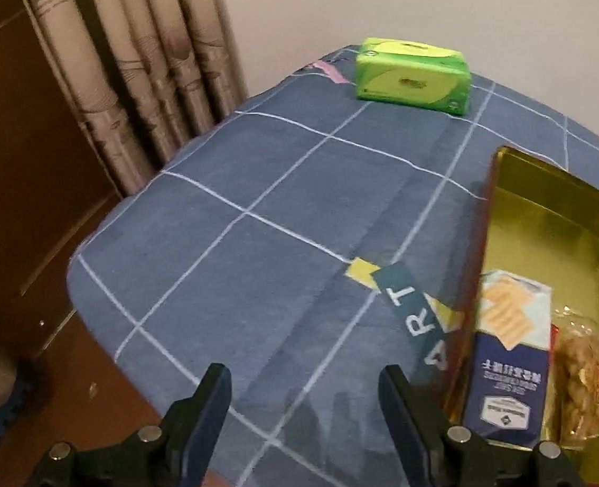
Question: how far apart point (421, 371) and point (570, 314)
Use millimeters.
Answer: 138 mm

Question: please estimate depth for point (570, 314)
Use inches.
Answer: 7.1 in

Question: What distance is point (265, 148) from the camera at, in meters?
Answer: 0.322 m

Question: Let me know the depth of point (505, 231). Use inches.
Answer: 9.1 in

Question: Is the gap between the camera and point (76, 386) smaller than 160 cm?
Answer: Yes

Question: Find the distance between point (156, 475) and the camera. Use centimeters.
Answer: 5.7 cm

